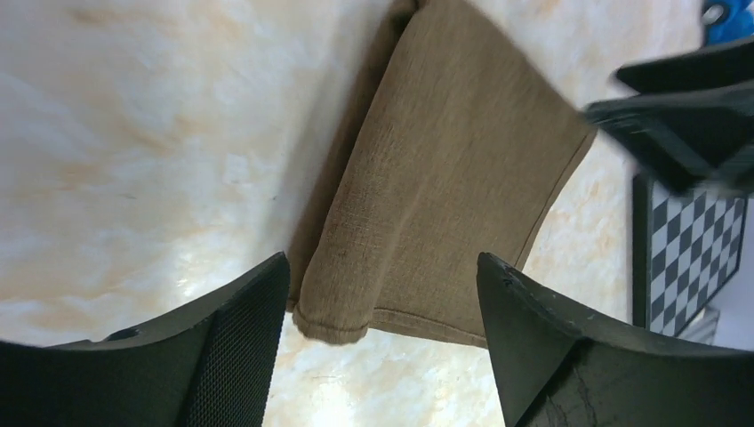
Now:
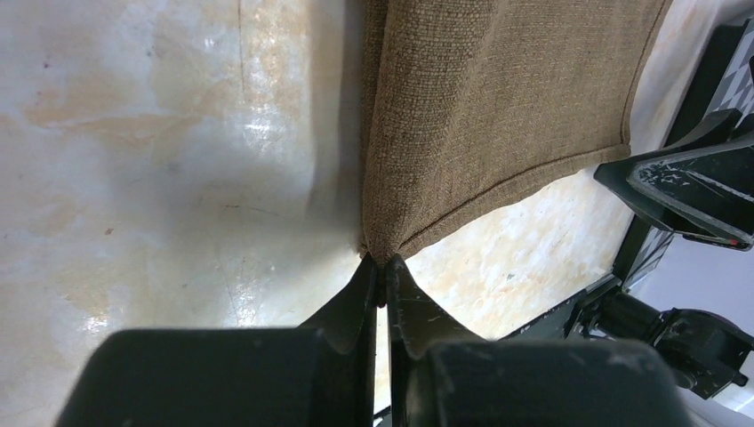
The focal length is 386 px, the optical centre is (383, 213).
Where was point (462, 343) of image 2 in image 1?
on the gripper
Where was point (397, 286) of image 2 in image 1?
on the gripper
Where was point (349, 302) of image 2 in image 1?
on the gripper
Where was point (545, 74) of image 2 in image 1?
[473, 271]
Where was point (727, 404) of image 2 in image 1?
out of view
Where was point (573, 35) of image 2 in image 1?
[486, 247]
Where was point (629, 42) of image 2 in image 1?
[537, 228]
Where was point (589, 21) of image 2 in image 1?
[495, 236]
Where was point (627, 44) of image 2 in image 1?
[535, 231]
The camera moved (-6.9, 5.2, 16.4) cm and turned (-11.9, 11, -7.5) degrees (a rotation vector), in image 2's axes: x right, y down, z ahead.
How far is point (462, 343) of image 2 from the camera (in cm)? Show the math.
In image 1: it moves with the camera, so can't triangulate
Depth by eye ≈ 3.3 cm
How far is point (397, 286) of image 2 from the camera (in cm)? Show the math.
In image 1: it moves with the camera, so can't triangulate
Depth by eye ≈ 10.7 cm
